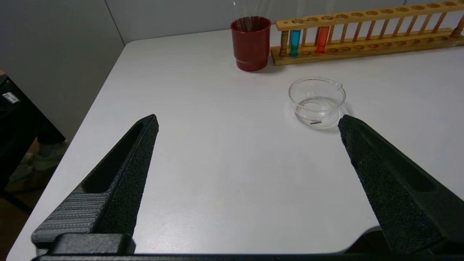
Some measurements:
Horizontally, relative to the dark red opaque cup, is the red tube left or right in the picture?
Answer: right
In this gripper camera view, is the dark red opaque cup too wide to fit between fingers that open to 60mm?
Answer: yes
